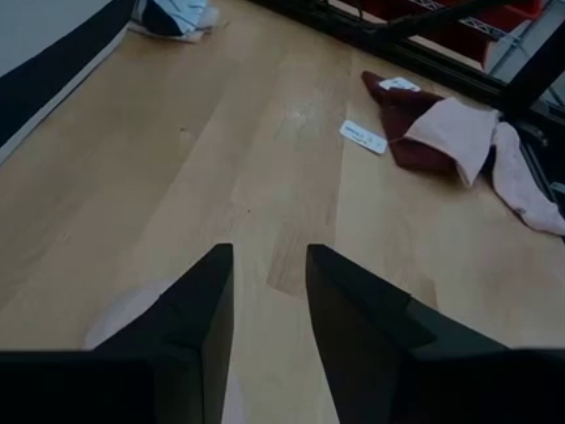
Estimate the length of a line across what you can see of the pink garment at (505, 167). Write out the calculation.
Actual span ≈ 17.3 cm
Edges: (430, 108), (557, 208)
Apparent span = √((557 − 430)² + (208 − 108)²) = 162 px
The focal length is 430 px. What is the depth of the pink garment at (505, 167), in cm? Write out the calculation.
Distance from the camera = focal length × actual span ÷ apparent span = 430 × 17.3 ÷ 162 = 45.9 cm
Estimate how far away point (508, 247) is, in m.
0.383
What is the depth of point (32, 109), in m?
0.268
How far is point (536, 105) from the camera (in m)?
0.616
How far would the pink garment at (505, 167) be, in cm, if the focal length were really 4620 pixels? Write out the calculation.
Distance from the camera = focal length × actual span ÷ apparent span = 4620 × 17.3 ÷ 162 = 493.4 cm
